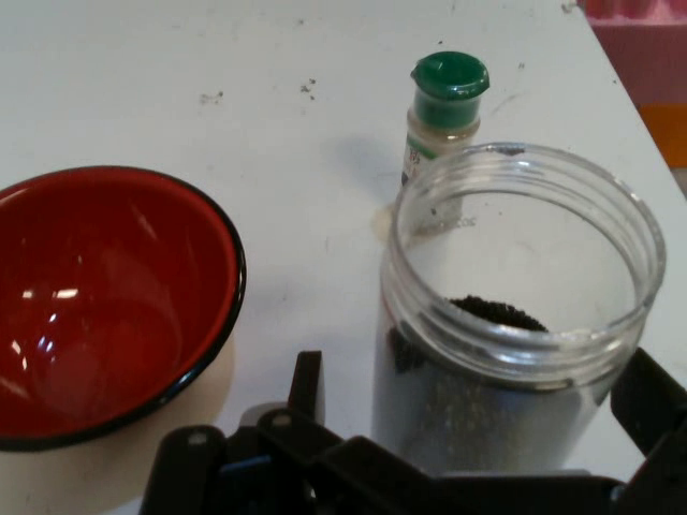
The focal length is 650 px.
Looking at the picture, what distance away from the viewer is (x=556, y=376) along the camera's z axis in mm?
145

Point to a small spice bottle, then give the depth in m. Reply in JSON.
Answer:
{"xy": [446, 102], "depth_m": 0.319}

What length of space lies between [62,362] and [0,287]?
49 mm

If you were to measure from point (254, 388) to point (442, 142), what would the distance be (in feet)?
0.524

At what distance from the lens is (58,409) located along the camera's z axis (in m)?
0.318

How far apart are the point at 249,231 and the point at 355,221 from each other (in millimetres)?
65

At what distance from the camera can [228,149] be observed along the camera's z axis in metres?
0.441

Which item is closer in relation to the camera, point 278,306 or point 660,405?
point 660,405

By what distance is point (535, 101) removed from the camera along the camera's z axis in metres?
0.469

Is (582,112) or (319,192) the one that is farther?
(582,112)

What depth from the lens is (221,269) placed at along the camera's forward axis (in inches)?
12.06

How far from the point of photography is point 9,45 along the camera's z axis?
523mm

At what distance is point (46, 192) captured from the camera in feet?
1.099

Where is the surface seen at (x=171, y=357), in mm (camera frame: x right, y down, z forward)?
(-89, 52, 336)

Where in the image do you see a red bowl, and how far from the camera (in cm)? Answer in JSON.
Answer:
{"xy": [98, 302], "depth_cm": 35.6}

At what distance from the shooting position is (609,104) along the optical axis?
1.525 ft

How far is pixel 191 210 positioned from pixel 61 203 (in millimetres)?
73

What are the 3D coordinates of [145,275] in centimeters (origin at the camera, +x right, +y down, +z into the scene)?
(-10.7, 1.0, 35.1)

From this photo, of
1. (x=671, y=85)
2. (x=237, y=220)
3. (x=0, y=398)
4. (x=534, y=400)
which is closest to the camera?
(x=534, y=400)

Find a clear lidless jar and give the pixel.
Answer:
[515,323]
